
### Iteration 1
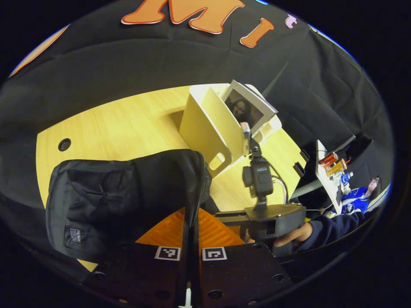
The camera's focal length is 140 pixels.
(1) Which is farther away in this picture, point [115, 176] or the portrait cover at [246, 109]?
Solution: That would be the portrait cover at [246, 109].
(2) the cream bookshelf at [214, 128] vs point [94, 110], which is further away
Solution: It's point [94, 110].

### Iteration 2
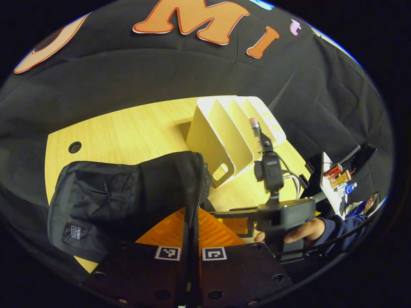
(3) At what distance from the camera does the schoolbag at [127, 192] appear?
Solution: Approximately 283 mm.
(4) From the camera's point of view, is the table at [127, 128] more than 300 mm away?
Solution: Yep.
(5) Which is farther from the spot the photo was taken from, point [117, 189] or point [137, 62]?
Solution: The farther one is point [137, 62].
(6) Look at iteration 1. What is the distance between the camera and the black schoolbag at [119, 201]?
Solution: About 261 mm from the camera.
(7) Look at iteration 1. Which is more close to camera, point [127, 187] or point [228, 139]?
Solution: Going with point [127, 187].
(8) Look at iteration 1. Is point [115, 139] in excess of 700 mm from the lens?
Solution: Nope.
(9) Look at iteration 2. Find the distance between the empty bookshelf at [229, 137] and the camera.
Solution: Depth: 432 mm.
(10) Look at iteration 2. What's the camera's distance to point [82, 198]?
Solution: About 215 mm from the camera.
